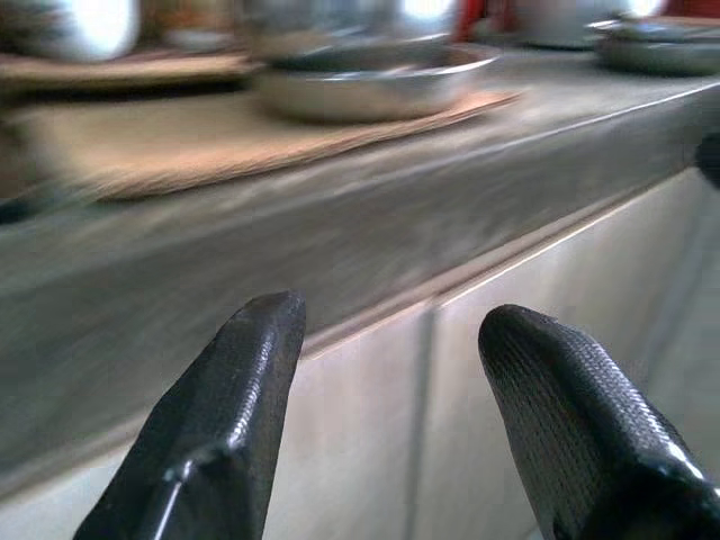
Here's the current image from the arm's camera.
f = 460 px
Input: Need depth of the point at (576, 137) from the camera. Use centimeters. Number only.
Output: 31.7
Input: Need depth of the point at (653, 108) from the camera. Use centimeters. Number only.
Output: 37.8
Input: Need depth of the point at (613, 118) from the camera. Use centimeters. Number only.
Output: 34.2
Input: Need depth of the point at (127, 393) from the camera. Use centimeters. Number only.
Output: 18.8
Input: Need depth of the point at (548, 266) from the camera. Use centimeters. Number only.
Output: 37.2
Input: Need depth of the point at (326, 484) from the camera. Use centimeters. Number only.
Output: 31.9
